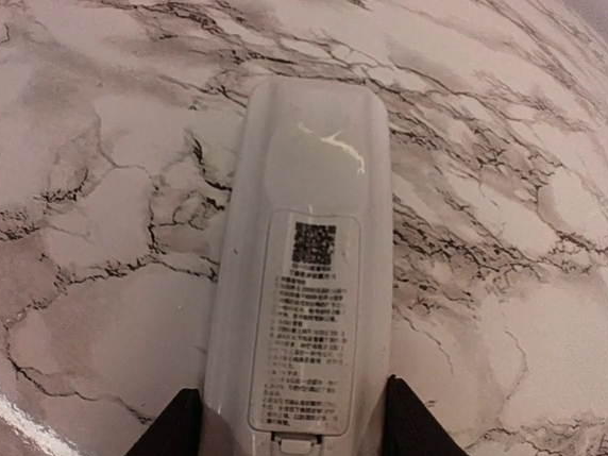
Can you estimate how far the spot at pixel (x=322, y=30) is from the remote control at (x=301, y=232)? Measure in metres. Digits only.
0.122

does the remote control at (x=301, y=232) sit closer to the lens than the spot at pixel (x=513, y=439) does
Yes

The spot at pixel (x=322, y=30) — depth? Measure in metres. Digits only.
0.165

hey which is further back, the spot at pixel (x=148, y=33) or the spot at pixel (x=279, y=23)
spot at pixel (x=279, y=23)

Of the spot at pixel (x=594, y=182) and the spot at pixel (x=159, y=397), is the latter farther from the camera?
No

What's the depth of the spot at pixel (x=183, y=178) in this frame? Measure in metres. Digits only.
0.120

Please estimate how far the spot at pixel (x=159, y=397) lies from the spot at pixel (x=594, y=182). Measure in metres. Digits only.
0.270

